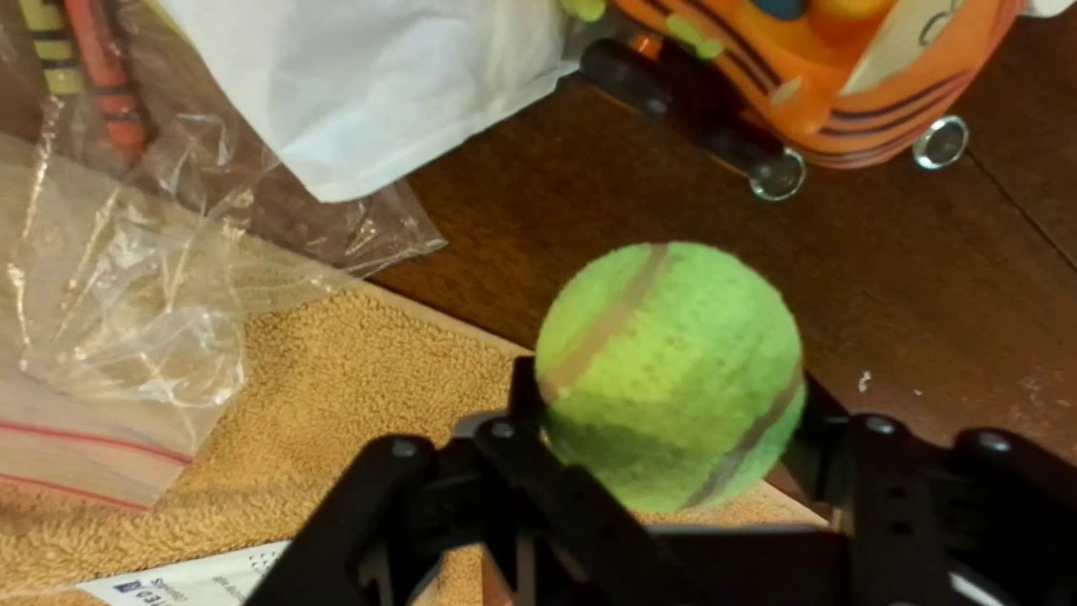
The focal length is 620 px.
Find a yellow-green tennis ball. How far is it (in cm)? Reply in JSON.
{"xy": [671, 373], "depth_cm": 12.1}
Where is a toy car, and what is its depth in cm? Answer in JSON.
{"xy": [794, 82], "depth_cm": 14.4}
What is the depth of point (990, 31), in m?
0.148
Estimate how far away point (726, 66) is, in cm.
15.3
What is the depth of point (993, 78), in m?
0.213
